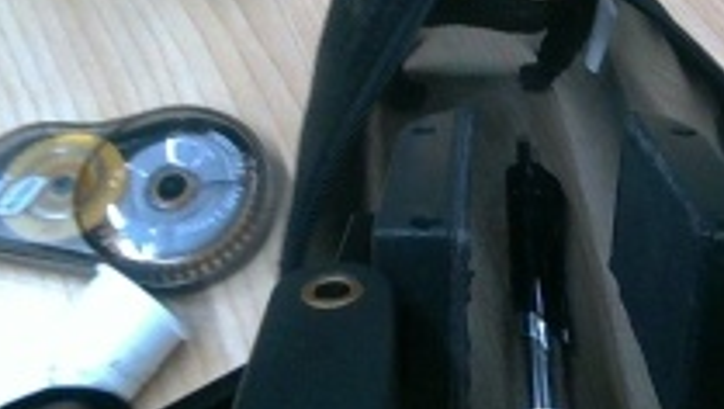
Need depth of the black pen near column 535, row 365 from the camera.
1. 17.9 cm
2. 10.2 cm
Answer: 1
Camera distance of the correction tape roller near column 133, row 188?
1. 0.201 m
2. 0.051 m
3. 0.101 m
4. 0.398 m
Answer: 1
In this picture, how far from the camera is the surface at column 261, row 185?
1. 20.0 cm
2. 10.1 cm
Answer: 1
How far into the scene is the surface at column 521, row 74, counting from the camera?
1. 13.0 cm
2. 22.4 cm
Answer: 2
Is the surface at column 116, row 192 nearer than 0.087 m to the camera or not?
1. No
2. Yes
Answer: 1
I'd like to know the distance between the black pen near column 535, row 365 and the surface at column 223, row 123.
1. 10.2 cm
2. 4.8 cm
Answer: 1
